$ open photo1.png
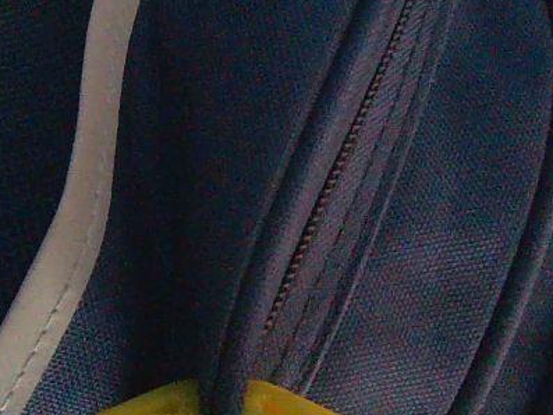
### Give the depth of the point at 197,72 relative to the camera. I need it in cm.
8.9 centimetres, roughly.

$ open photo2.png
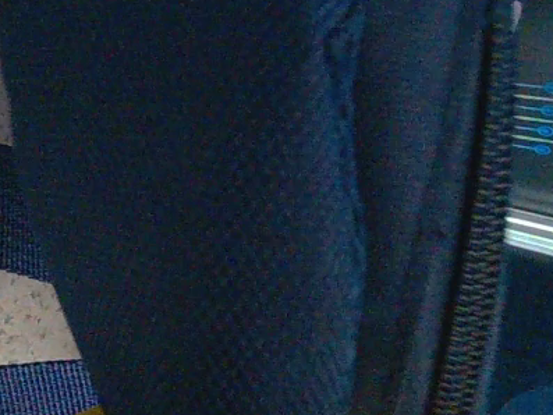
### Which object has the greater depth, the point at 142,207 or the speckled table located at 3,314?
The speckled table located at 3,314 is further.

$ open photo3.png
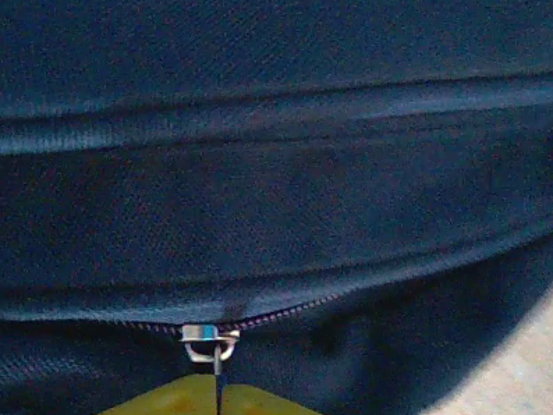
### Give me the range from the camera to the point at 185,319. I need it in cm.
It's roughly 12.9 centimetres from the lens.

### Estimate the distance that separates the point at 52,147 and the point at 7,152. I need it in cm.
It's about 1.0 centimetres.

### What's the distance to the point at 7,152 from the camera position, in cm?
Around 11.1 centimetres.

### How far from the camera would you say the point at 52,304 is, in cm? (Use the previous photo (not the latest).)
Its depth is about 17.2 centimetres.

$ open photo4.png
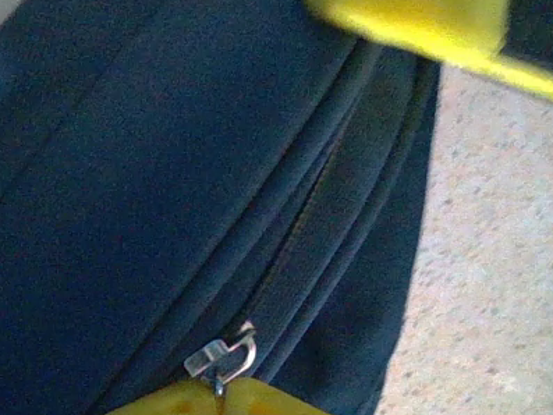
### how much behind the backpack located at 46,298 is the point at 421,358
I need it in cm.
Close to 18.4 centimetres.

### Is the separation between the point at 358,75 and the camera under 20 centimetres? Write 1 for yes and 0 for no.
1

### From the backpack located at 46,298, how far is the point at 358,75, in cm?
About 7.0 centimetres, straight-line.

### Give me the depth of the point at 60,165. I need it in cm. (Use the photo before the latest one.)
Roughly 11.7 centimetres.

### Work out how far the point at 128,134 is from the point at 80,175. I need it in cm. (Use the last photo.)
About 1.0 centimetres apart.

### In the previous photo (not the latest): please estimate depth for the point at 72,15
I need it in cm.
11.6 centimetres, roughly.

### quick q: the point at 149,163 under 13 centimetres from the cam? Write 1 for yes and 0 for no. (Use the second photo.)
1

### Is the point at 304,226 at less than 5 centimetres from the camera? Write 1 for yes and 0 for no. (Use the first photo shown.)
0

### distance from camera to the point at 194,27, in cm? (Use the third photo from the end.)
Around 6.1 centimetres.

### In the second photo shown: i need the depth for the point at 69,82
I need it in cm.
About 6.2 centimetres.

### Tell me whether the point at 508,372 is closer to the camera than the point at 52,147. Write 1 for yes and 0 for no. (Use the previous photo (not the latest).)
0

